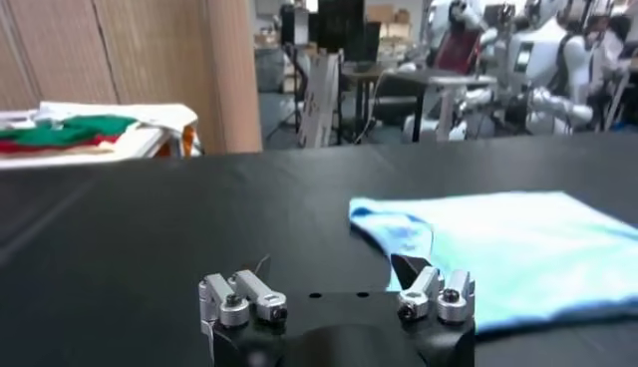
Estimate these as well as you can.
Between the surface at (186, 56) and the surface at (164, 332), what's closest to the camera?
The surface at (164, 332).
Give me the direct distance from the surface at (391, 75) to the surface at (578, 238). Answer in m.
1.81m.
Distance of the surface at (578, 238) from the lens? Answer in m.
0.39m.
